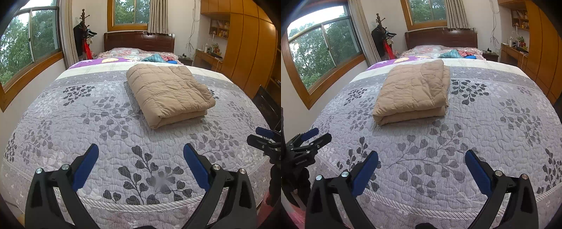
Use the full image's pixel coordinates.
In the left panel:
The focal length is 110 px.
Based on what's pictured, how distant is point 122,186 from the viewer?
0.178 meters

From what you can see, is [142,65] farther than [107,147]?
Yes

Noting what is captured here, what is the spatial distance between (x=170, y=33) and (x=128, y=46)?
1163mm

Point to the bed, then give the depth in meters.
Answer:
(73, 123), 0.279 meters

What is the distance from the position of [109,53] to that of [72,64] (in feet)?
2.916

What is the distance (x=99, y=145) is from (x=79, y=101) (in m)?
0.215

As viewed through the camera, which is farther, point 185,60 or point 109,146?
point 185,60

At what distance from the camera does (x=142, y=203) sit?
0.520ft

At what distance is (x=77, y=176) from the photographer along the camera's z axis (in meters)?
0.065

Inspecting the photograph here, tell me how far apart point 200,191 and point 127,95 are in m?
0.372

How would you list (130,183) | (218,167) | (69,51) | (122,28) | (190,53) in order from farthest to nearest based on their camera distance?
(190,53)
(122,28)
(69,51)
(130,183)
(218,167)

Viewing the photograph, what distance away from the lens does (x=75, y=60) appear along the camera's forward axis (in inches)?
60.61

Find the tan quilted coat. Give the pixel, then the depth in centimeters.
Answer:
[168,92], 29.4 centimeters

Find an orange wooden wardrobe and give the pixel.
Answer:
(249,49)

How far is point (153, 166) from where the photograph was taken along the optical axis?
21.7 centimetres

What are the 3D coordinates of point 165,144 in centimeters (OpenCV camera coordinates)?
(5.8, 7.0, 25.6)

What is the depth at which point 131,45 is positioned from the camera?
2282 millimetres

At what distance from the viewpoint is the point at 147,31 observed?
6.728 ft

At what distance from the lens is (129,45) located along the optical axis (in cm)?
229.5

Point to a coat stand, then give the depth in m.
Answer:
[84, 38], 1.559 m

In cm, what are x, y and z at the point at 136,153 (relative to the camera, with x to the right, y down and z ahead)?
(-1.0, 8.6, 23.4)
